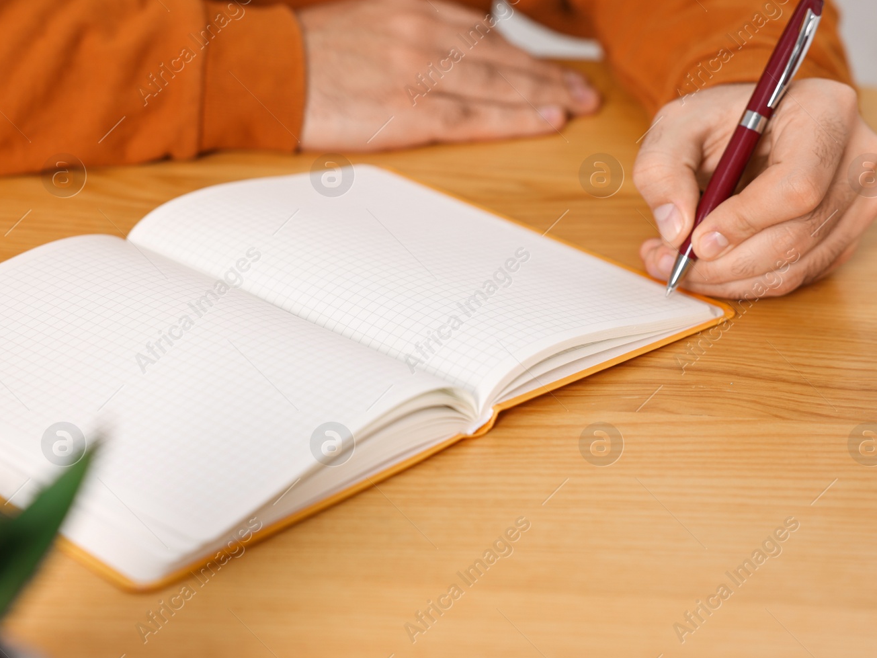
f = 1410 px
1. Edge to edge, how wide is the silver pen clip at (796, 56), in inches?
Approximately 0.2 inches.
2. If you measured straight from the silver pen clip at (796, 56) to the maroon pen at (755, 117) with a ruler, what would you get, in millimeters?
It comes to 28 millimeters.
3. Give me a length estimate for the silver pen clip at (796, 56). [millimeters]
It measures roughly 39 millimeters.
